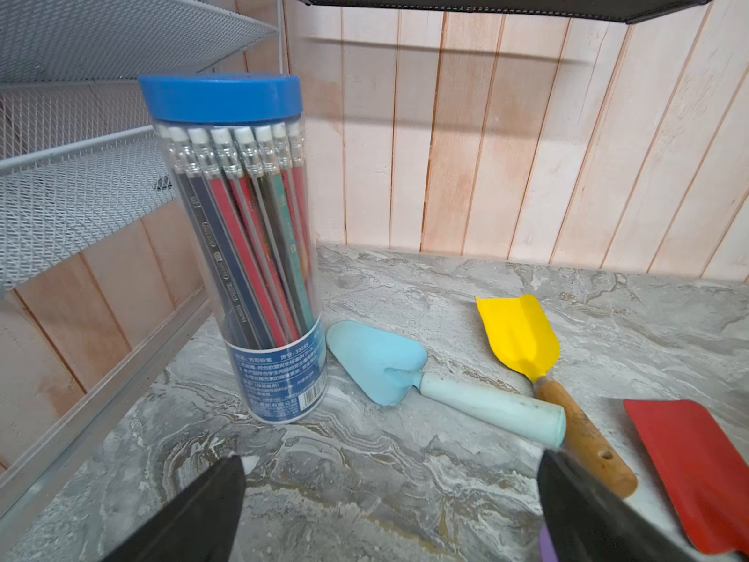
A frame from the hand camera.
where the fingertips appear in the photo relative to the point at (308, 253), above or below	below
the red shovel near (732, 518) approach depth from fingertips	5.1 centimeters
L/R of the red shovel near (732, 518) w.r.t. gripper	right
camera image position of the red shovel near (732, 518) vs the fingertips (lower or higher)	lower
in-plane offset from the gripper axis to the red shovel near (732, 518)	right 21.1 centimeters / down 11.8 centimeters
